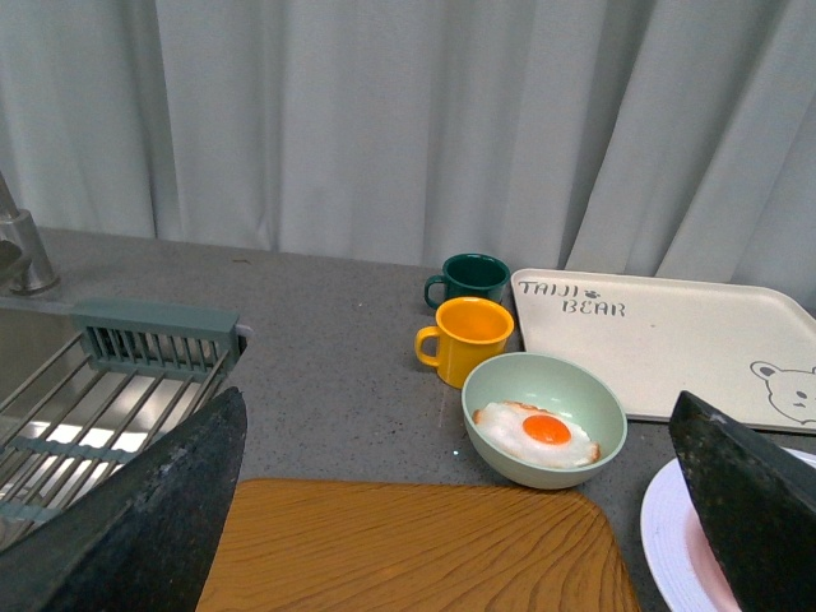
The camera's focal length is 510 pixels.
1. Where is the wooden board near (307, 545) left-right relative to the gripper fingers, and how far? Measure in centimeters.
7.8 left
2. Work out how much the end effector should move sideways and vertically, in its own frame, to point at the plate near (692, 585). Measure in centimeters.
17.7 right; 24.8 down
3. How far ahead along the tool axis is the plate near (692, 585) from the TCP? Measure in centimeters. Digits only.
11.8
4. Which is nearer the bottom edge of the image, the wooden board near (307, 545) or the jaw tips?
the wooden board near (307, 545)
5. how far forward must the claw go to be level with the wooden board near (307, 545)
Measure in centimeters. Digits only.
14.7
